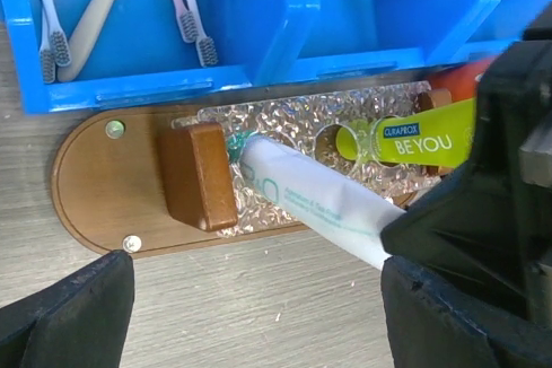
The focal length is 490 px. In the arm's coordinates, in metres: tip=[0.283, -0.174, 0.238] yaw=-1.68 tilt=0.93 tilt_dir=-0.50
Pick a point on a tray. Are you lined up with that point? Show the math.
Tray: at (107, 184)
Spot straight below the gripper: (126, 219)
Error right in the picture ~ -0.012 m
Error up in the picture ~ 0.024 m
Picture right, in the arm's axes = (cos(yaw), sin(yaw)) = (cos(-1.68), sin(-1.68)) = (-0.109, -0.994)
Picture up, in the arm's axes = (-sin(yaw), cos(yaw)) = (0.994, -0.109)
Move = error right * picture right + error up * picture up = -0.012 * (-0.109, -0.994) + 0.024 * (0.994, -0.109) = (0.025, 0.009) m
New position = tip + move = (0.283, -0.174) + (0.025, 0.009) = (0.308, -0.165) m
Length of the move = sqrt(0.025**2 + 0.009**2) = 0.027 m
Lined up (within 0.02 m)? 0.027 >= 0.02, so no
